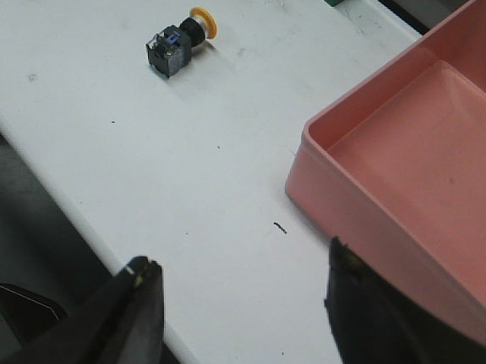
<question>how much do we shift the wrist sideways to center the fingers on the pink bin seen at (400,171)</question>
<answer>Right: 0.166 m</answer>
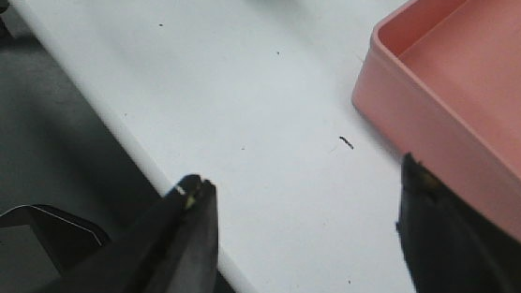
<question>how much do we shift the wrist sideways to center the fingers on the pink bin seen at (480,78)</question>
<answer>Right: 0.167 m</answer>
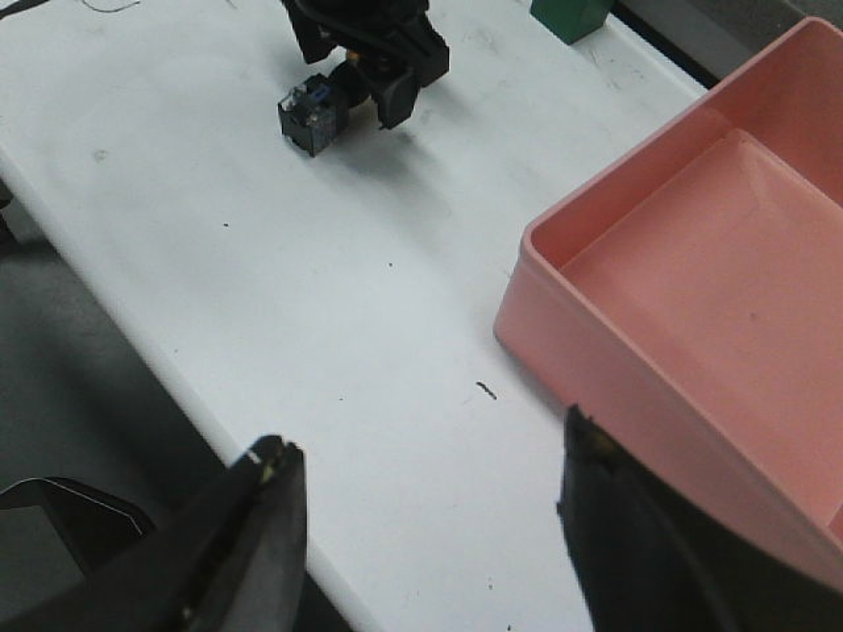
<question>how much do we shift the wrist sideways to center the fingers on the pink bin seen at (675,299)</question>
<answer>Right: 0.167 m</answer>
